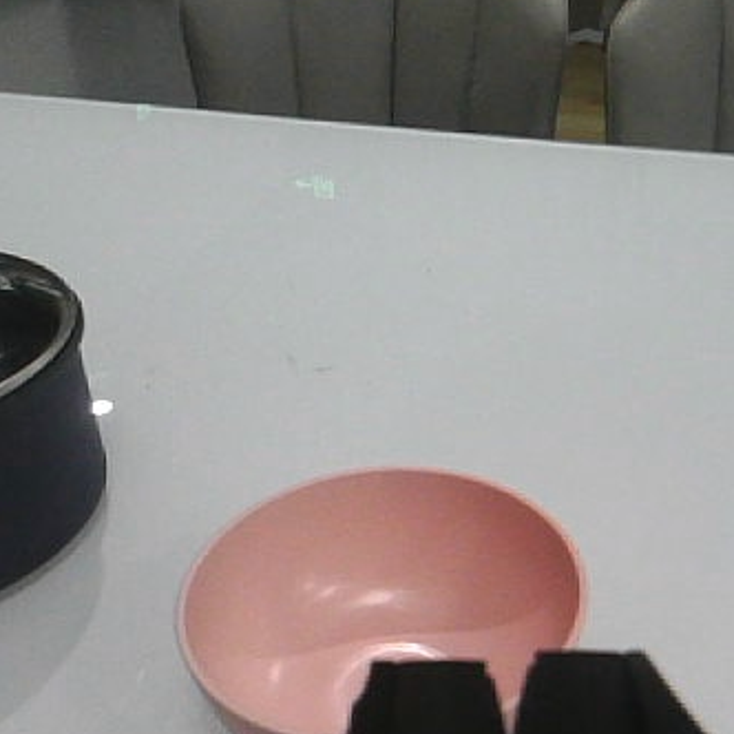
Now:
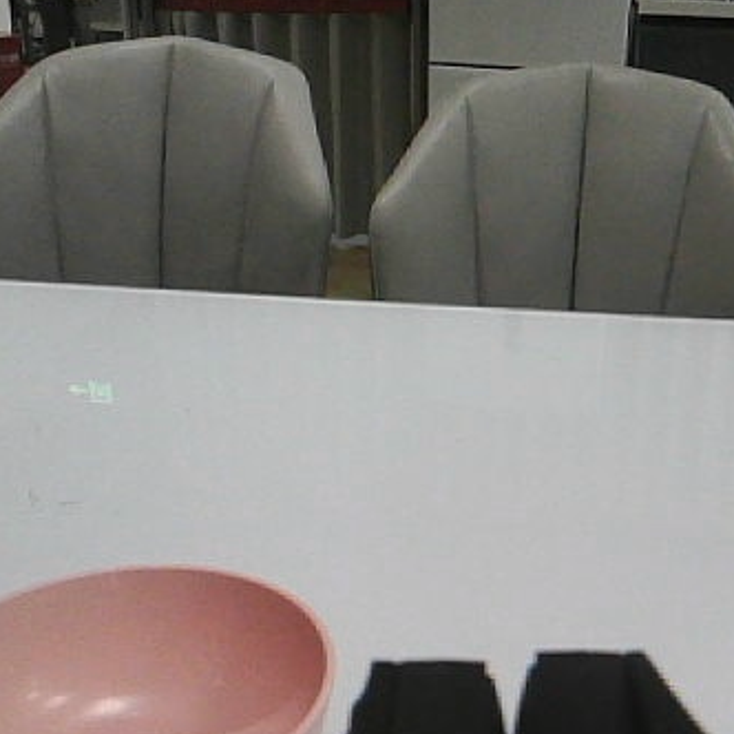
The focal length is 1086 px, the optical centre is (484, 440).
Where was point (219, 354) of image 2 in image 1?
[458, 205]
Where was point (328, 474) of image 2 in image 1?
[566, 348]
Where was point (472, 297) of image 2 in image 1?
[714, 125]
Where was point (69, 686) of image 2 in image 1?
[338, 578]
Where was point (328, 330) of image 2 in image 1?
[565, 177]
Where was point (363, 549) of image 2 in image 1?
[602, 436]
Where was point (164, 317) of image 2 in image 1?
[403, 159]
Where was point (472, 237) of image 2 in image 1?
[717, 56]
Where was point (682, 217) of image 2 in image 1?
out of view
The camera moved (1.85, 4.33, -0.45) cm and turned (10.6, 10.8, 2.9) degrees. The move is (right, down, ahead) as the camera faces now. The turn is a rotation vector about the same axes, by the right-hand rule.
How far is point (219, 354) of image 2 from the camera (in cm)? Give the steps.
Match in image 1: (458, 205)
Lens distortion: small
With the camera's turn undone = (458, 205) rotated by (-10.6, -10.8, -2.9) degrees = (245, 414)
Shift in y = 414 − 354 = 60 px
Pixels from centre = 414 − 440 = -26 px
Depth = (focal length × move down − pixels from centre × move ahead) ÷ shift = (1086 × 4.33 − (-26) × (-0.45)) ÷ 60 = (4702.38 − 11.7) ÷ 60 = 4690.68 ÷ 60 = 78.2 cm
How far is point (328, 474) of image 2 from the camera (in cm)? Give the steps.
Match in image 1: (566, 348)
Lens distortion: small
With the camera's turn undone = (566, 348) rotated by (-10.6, -10.8, -2.9) degrees = (360, 551)
Shift in y = 551 − 474 = 77 px
Pixels from centre = 551 − 440 = 111 px
Depth = (focal length × move down − pixels from centre × move ahead) ÷ shift = (1086 × 4.33 − 111 × (-0.45)) ÷ 77 = (4702.38 − (-49.95)) ÷ 77 = 4752.33 ÷ 77 = 61.7 cm
